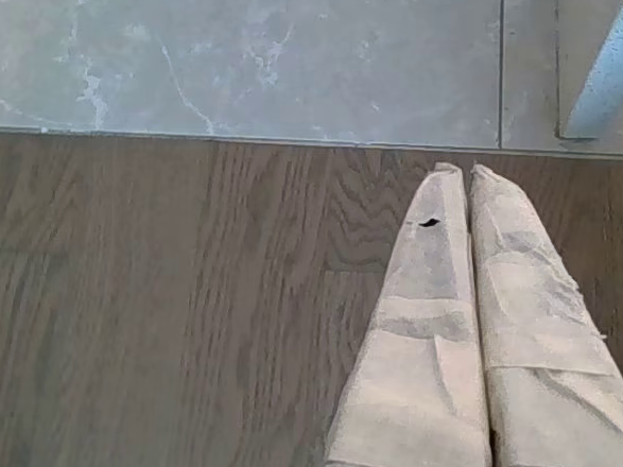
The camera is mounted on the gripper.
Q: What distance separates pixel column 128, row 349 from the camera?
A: 720 mm.
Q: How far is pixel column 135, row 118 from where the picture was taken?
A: 790 mm.
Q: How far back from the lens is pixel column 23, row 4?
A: 850 mm.
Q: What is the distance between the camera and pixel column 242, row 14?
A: 810 mm.
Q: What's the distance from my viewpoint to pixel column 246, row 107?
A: 776 mm.
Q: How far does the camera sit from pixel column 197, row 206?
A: 751 mm.
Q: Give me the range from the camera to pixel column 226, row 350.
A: 707 mm.
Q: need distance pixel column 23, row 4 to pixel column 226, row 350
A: 481 mm.
